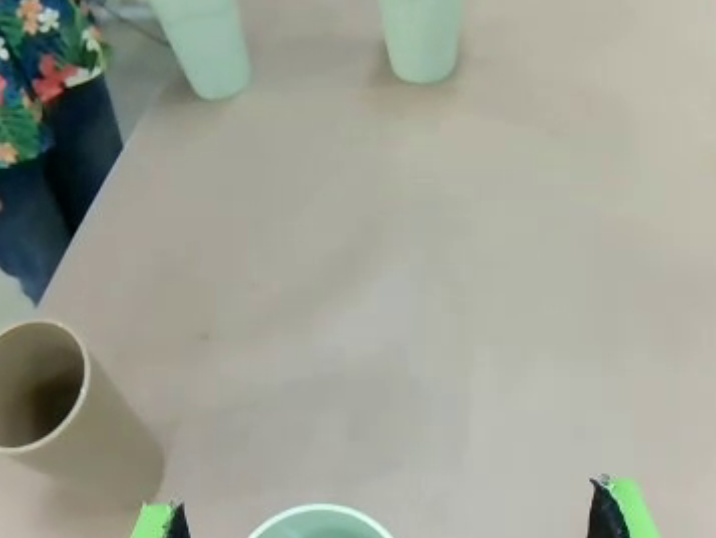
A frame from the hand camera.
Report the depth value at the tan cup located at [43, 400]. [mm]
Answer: 457mm.
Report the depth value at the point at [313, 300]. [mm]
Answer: 589mm.
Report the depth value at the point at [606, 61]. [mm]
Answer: 706mm.
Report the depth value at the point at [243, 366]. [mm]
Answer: 564mm.
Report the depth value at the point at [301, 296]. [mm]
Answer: 592mm.
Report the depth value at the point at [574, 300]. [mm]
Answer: 563mm.
